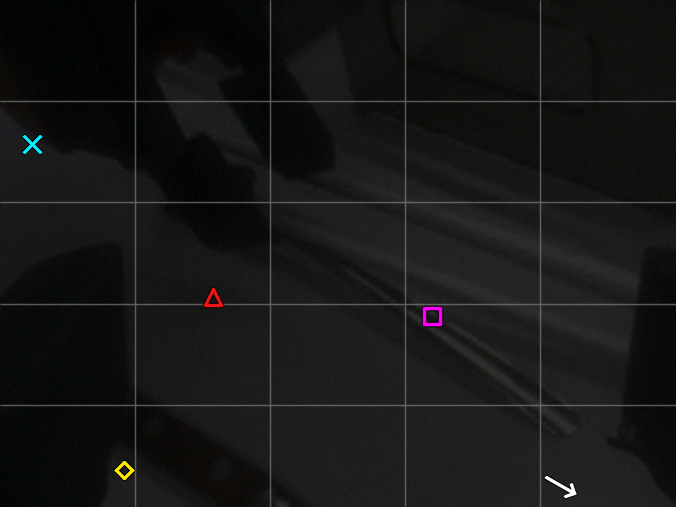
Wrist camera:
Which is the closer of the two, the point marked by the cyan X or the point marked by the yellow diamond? The point marked by the yellow diamond
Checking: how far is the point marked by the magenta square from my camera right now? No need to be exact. 10 in
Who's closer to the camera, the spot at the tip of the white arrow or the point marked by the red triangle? The spot at the tip of the white arrow
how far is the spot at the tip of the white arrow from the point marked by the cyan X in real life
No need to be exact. 11 in
